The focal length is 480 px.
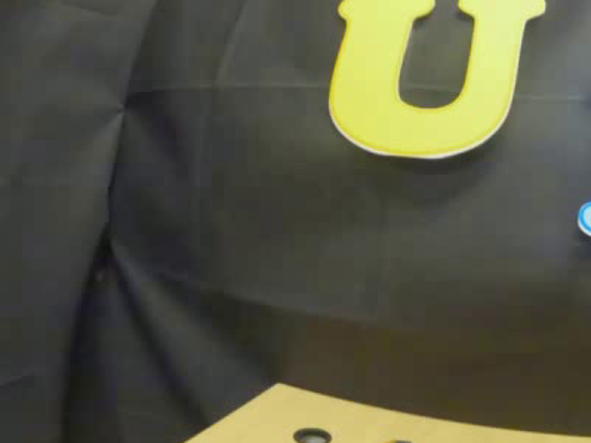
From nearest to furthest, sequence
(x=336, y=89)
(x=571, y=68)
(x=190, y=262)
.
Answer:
(x=571, y=68) → (x=336, y=89) → (x=190, y=262)

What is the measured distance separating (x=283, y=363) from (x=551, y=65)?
75.7 cm

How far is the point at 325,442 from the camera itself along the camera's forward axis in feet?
2.183

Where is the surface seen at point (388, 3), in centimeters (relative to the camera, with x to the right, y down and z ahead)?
(13.1, -45.0, 78.2)

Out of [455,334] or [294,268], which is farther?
[294,268]

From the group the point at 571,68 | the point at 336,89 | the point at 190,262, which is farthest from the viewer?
the point at 190,262

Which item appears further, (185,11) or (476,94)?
(185,11)

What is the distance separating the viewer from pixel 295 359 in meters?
0.849

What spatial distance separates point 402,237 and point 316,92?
33.9 centimetres

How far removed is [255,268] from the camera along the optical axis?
885 millimetres

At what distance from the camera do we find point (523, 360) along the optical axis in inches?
25.56

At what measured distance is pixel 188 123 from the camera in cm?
98.4

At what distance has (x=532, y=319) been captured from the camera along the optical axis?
25.34 inches

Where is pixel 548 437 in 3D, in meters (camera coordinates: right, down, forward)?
(0.375, 0.410, 0.615)

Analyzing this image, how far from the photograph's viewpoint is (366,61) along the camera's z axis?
2.593 ft

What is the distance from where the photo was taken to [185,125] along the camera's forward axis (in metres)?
0.988

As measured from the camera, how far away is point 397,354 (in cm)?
75.1

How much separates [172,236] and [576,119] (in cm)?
81.1

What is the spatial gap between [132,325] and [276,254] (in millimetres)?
463

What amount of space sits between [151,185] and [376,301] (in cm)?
57.9

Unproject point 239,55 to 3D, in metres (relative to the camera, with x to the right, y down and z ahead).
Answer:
(-0.145, -0.375, 0.938)

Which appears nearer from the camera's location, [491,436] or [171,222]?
[491,436]

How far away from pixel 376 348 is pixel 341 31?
647 millimetres
